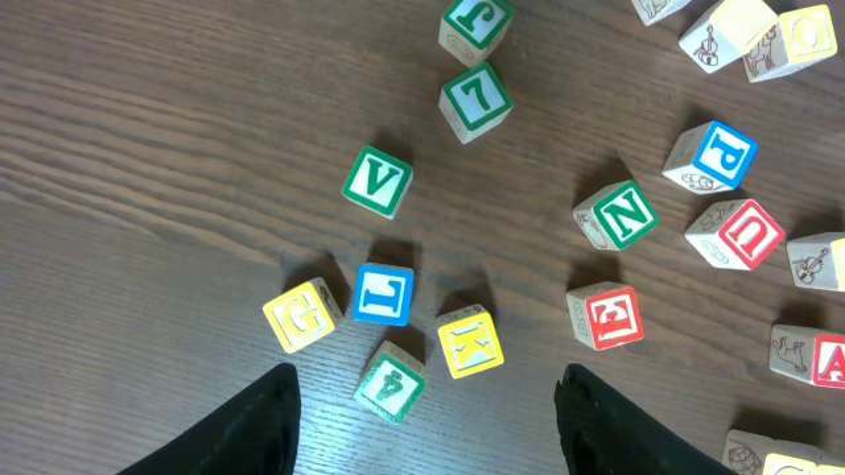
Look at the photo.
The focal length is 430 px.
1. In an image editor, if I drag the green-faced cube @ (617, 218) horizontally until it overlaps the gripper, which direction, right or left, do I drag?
left
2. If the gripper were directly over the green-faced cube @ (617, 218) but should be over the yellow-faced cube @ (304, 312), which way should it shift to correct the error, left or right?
left
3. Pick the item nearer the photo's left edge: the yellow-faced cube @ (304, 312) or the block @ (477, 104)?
the yellow-faced cube
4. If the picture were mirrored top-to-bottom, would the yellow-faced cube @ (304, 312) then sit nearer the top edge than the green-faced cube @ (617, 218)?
yes
